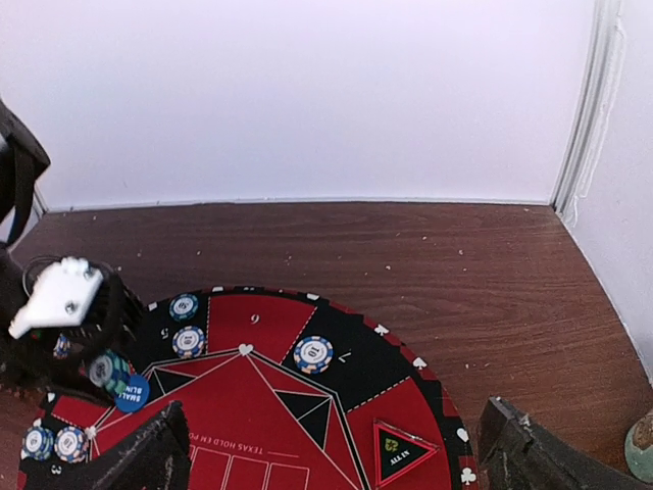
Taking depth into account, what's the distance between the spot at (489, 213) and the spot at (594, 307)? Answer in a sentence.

The estimated distance from the spot at (594, 307) to the spot at (489, 213) is 23.9 cm.

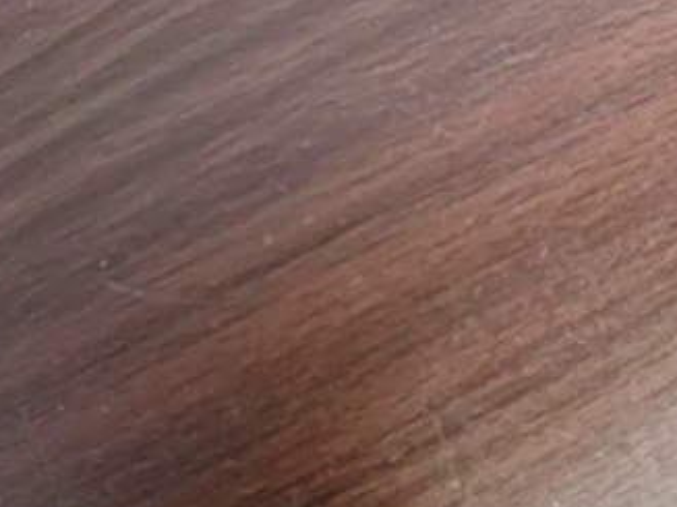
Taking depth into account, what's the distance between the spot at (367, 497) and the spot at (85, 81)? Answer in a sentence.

The estimated distance from the spot at (85, 81) to the spot at (367, 497) is 7.9 cm.

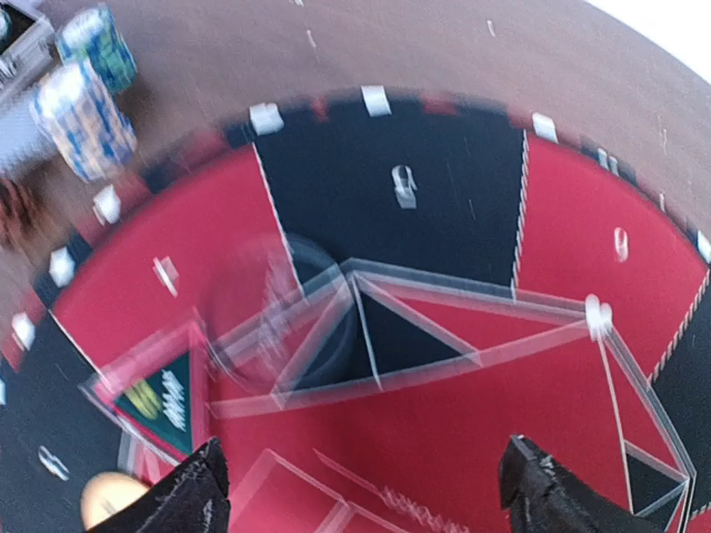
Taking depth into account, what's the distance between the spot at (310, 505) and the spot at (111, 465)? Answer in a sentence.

The estimated distance from the spot at (111, 465) to the spot at (310, 505) is 9.1 cm.

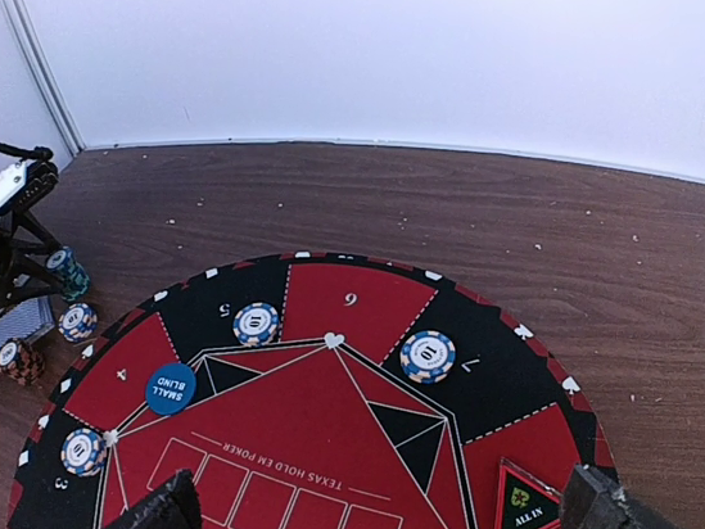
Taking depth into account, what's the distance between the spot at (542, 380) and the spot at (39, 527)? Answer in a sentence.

The estimated distance from the spot at (39, 527) to the spot at (542, 380) is 42.3 cm.

